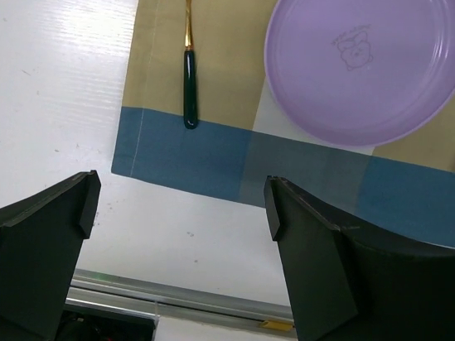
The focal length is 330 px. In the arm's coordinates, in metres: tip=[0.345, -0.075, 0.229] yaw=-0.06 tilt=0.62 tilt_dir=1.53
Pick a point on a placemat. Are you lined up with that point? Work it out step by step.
Placemat: pixel (400, 184)
Going straight down, the gripper lands at: (191, 110)
Offset right in the picture ~ 0.241 m
Offset up in the picture ~ -0.084 m
Picture right, in the arm's axes = (cos(yaw), sin(yaw)) = (cos(-0.06), sin(-0.06)) = (0.998, -0.060)
Picture up, in the arm's axes = (-sin(yaw), cos(yaw)) = (0.060, 0.998)
Move = offset right * picture right + offset up * picture up = 0.241 * (0.998, -0.060) + (-0.084) * (0.060, 0.998) = (0.235, -0.098) m
New position = tip + move = (0.345, -0.075) + (0.235, -0.098) = (0.580, -0.173) m
Length of the move = sqrt(0.235**2 + (-0.098)**2) = 0.255 m
Lined up (within 0.02 m)? 0.255 >= 0.02, so no
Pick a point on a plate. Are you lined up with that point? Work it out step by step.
Plate: pixel (361, 45)
Going straight down, the gripper lands at: (191, 110)
Offset right in the picture ~ 0.174 m
Offset up in the picture ~ 0.070 m
Picture right, in the arm's axes = (cos(yaw), sin(yaw)) = (cos(-0.06), sin(-0.06)) = (0.998, -0.060)
Picture up, in the arm's axes = (-sin(yaw), cos(yaw)) = (0.060, 0.998)
Move = offset right * picture right + offset up * picture up = 0.174 * (0.998, -0.060) + 0.070 * (0.060, 0.998) = (0.178, 0.059) m
New position = tip + move = (0.345, -0.075) + (0.178, 0.059) = (0.523, -0.016) m
Length of the move = sqrt(0.178**2 + 0.059**2) = 0.188 m
Lined up (within 0.02 m)? 0.188 >= 0.02, so no
